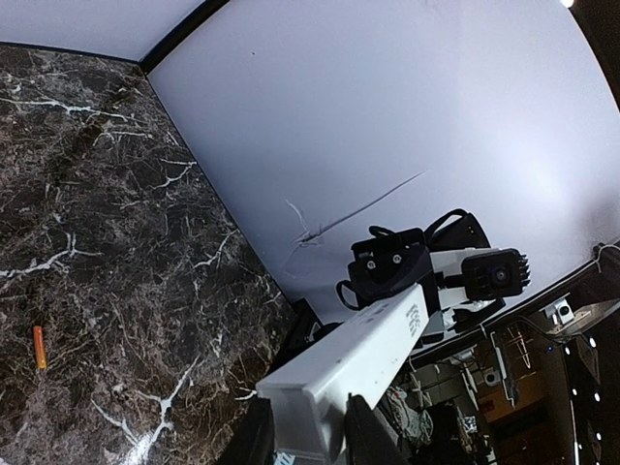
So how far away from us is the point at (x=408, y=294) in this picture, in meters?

Its depth is about 0.19 m.

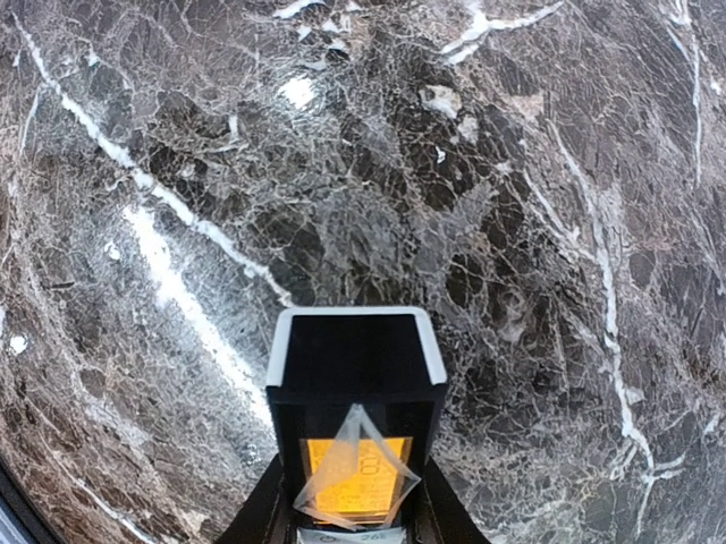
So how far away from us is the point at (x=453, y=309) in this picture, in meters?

Its depth is about 0.14 m.

